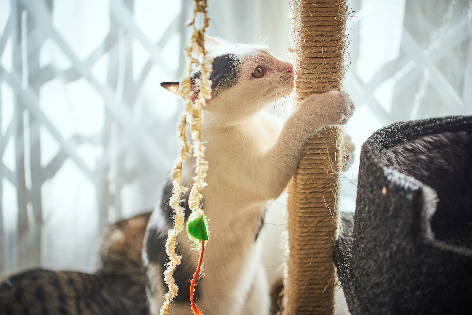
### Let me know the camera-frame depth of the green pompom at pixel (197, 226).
About 26.3 centimetres from the camera.

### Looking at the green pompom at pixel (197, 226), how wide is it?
Around 1.5 centimetres across.

